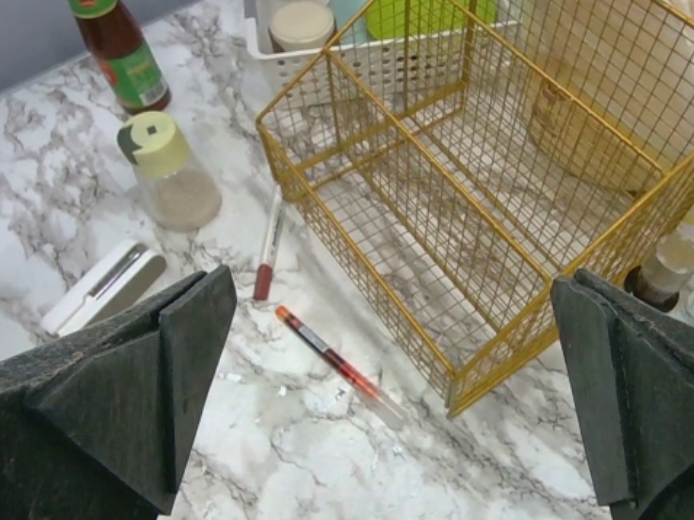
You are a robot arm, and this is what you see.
Is it untrue that the yellow-green lid at <152, 140> is not left of the pale lid at <303, 22>?
yes

To wedge a folded napkin into the gap between the sauce bottle at <112, 37> and the pale lid at <303, 22>, which side of the pale lid at <303, 22> should it go against, from the camera's view: right or left?
left

